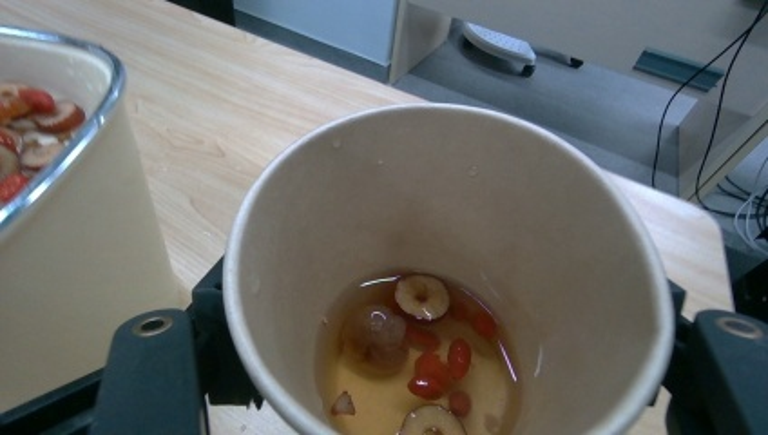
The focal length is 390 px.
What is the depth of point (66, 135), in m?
0.16
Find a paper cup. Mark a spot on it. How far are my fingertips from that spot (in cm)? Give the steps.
Where the fingertips would meet: at (413, 247), depth ≈ 11.2 cm
Paper cup: at (582, 272), depth ≈ 8.7 cm
Forward = object depth − fingertip depth = 8.7 − 11.2 = -2.5 cm
Right of the fingertips ≈ 3.6 cm
Down from the fingertips ≈ 0.4 cm
Total distance = √(forward² + right² + down²) = √((-2.5)² + 3.6² + 0.4²) = 4.4 cm
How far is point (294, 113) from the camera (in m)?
0.37
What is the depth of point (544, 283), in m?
0.10
